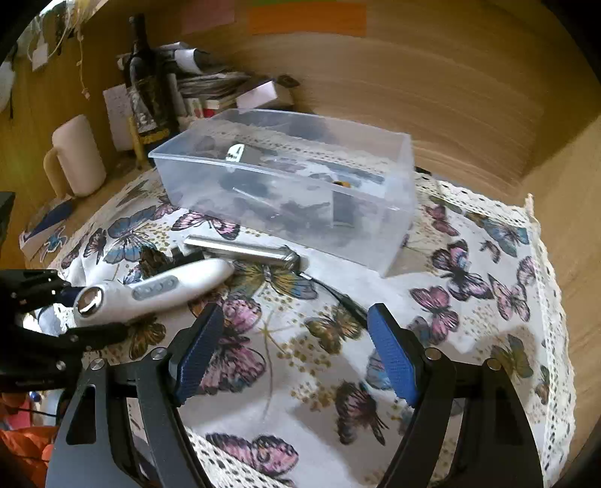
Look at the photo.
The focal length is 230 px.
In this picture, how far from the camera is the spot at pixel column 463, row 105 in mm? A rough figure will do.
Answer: 231 mm
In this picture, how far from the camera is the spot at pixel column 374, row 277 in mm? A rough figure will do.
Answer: 191 mm
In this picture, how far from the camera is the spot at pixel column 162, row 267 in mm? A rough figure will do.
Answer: 181 mm
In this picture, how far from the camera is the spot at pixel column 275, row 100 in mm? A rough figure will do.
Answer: 304 mm
